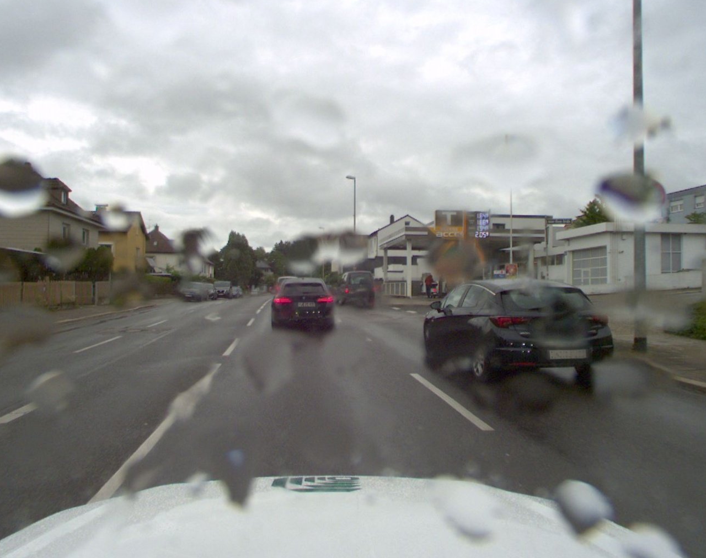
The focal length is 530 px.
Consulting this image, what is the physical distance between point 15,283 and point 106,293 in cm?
1024

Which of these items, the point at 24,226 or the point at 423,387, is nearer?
the point at 423,387

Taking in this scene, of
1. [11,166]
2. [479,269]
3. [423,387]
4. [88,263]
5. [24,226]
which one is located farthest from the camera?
[479,269]

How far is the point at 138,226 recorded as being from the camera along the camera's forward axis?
2343 inches

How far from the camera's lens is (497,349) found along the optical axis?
6.97 m

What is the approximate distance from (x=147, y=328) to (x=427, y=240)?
30.5 meters

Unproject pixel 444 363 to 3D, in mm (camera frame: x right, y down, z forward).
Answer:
(1539, 1449, 9513)

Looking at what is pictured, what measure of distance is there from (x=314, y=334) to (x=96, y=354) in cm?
558

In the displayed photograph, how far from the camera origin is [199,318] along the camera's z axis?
65.1 feet

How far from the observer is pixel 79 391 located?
7020 mm

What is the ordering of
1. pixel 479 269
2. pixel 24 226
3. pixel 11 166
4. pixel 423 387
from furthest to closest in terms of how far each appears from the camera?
pixel 479 269 → pixel 11 166 → pixel 24 226 → pixel 423 387

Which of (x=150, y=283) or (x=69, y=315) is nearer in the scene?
(x=69, y=315)

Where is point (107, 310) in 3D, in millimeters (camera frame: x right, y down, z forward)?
(-11826, 1499, 24613)

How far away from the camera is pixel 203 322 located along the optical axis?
18145mm

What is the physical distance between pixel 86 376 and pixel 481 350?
19.7ft

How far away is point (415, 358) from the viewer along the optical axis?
9918 millimetres

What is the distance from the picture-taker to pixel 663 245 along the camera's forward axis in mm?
32638

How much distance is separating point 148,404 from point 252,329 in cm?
938

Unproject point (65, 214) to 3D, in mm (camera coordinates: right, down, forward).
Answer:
(-20368, -4476, 35947)

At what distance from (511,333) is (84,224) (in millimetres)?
41122

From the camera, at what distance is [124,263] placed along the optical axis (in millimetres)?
54360

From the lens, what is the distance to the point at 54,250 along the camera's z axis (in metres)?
29.0

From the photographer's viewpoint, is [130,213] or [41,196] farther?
[130,213]
